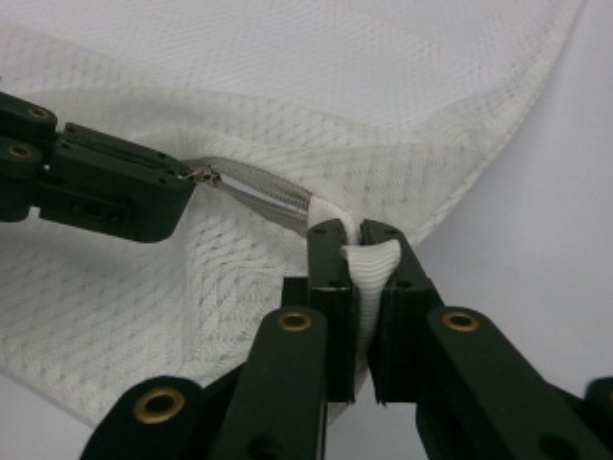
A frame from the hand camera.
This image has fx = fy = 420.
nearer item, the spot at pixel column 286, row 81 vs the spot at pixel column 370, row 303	The spot at pixel column 370, row 303
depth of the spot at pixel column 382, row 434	5.5 inches
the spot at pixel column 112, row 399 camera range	5.4 inches
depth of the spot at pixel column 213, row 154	6.6 inches
